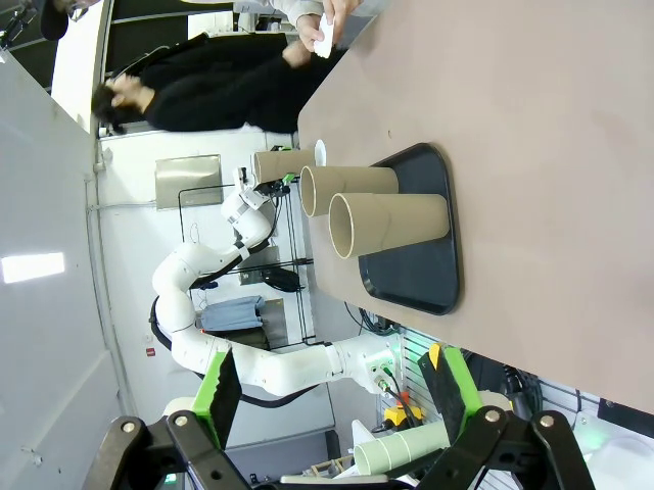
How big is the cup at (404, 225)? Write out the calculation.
True span ≈ 17.0 cm
Edges: (329, 225), (449, 225)
Apparent span = 449 - 329 = 120 px
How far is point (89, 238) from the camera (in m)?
3.505
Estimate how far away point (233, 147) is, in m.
4.244
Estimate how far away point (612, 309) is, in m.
0.276
